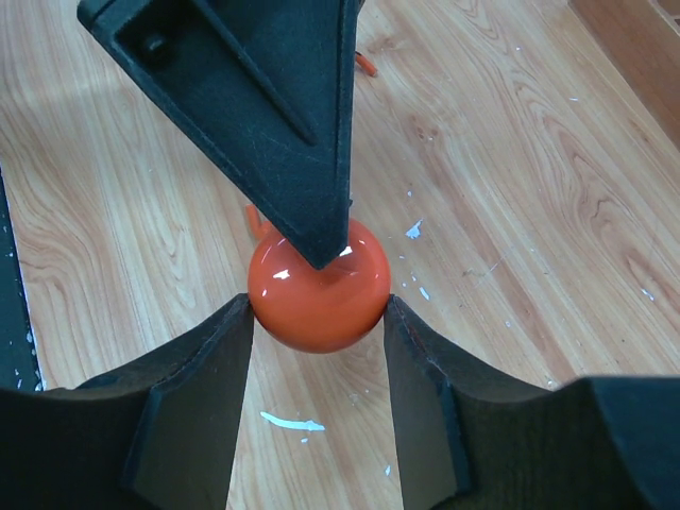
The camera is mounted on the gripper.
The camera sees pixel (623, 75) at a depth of 35.0 cm.
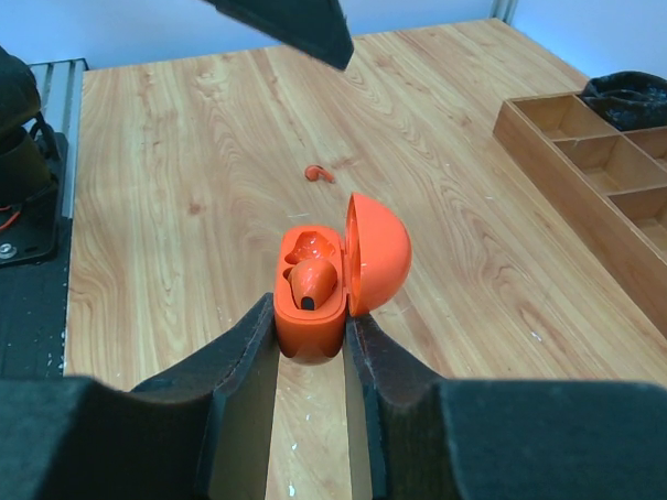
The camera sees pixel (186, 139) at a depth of 50.7 cm.
